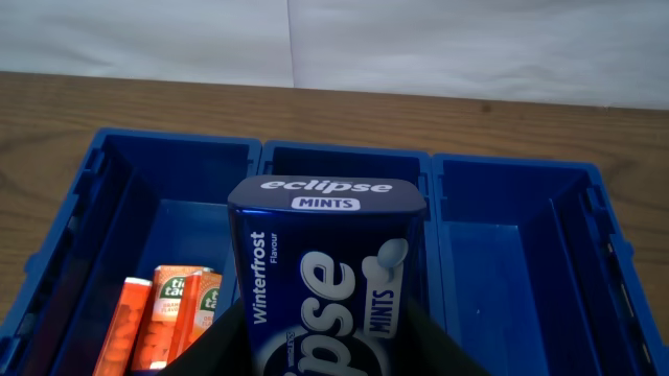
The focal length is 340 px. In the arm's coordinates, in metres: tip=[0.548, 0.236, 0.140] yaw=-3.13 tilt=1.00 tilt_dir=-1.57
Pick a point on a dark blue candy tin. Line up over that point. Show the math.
Dark blue candy tin: pixel (326, 240)
Going straight down, the gripper lands at: (333, 296)
Error right in the picture ≈ -0.002 m
Error up in the picture ≈ 0.001 m
Picture right, in the arm's axes = (cos(yaw), sin(yaw)) = (cos(-3.13), sin(-3.13)) = (-1.000, -0.012)
Picture up, in the arm's axes = (-sin(yaw), cos(yaw)) = (0.012, -1.000)
Move = error right × picture right + error up × picture up = -0.002 × (-1.000, -0.012) + 0.001 × (0.012, -1.000) = (0.002, -0.001) m
Goal = tip + move = (0.548, 0.236) + (0.002, -0.001) = (0.550, 0.235) m
Distance to move = √(0.002² + (-0.001)²) = 0.002 m
Lined up before moving (within 0.02 m)? 0.002 < 0.02, so yes
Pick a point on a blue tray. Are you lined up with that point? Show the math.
Blue tray: pixel (518, 166)
Going straight down, the gripper lands at: (333, 296)
Error right in the picture ≈ 0.112 m
Error up in the picture ≈ 0.095 m
Picture right, in the arm's axes = (cos(yaw), sin(yaw)) = (cos(-3.13), sin(-3.13)) = (-1.000, -0.012)
Picture up, in the arm's axes = (-sin(yaw), cos(yaw)) = (0.012, -1.000)
Move = error right × picture right + error up × picture up = 0.112 × (-1.000, -0.012) + 0.095 × (0.012, -1.000) = (-0.111, -0.096) m
Goal = tip + move = (0.548, 0.236) + (-0.111, -0.096) = (0.437, 0.140) m
Distance to move = √((-0.111)² + (-0.096)²) = 0.147 m
Lined up (within 0.02 m)? 0.147 ≥ 0.02, so no
